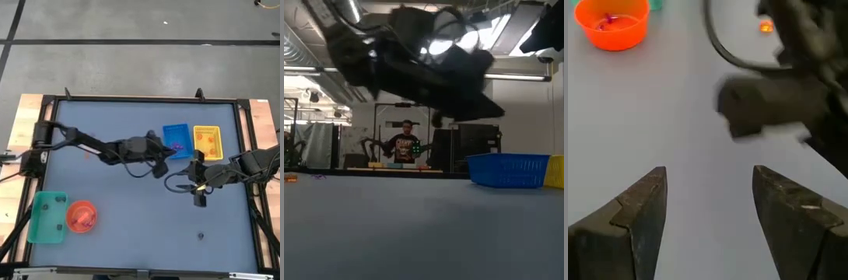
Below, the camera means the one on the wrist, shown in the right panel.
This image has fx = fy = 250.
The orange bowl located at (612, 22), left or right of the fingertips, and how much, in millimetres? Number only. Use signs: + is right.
-139
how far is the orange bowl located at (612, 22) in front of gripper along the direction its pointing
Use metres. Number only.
0.395
